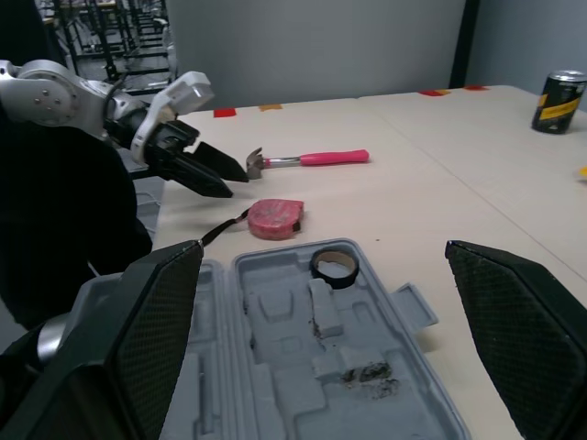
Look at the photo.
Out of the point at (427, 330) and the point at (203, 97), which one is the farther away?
The point at (203, 97).
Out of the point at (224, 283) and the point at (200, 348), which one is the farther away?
The point at (224, 283).
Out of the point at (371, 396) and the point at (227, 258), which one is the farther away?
The point at (227, 258).
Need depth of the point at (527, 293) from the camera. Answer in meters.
~0.068 metres.
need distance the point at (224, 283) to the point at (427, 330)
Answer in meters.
~0.166 metres.
